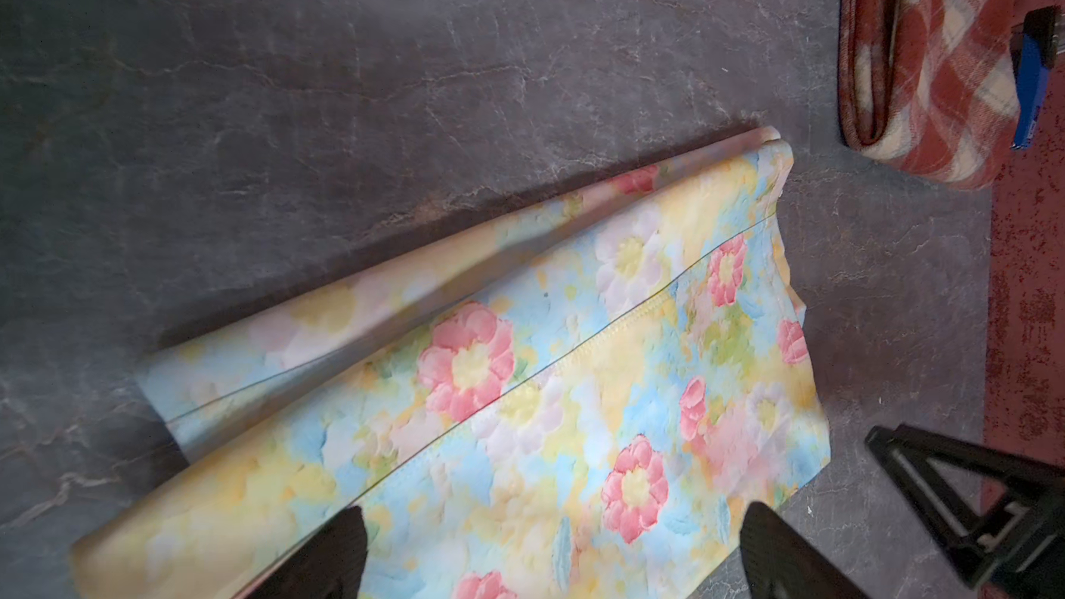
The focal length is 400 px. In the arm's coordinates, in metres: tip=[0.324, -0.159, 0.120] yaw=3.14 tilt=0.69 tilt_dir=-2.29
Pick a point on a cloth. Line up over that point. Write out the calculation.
Cloth: at (554, 443)
Spot straight below the gripper: (447, 430)
Error right in the image ≈ 0.055 m
Error up in the image ≈ -0.014 m
Image right, in the arm's axes = (cos(yaw), sin(yaw)) = (cos(3.14), sin(3.14)) = (-1.000, 0.002)
Image up, in the arm's axes = (-sin(yaw), cos(yaw)) = (-0.002, -1.000)
Move = error right * image right + error up * image up = 0.055 * (-1.000, 0.002) + (-0.014) * (-0.002, -1.000) = (-0.055, 0.014) m
Target = tip + move = (0.324, -0.159) + (-0.055, 0.014) = (0.269, -0.145) m
Distance to move = sqrt((-0.055)^2 + 0.014^2) = 0.057 m
Lined up before moving (within 0.02 m)? 0.057 >= 0.02, so no
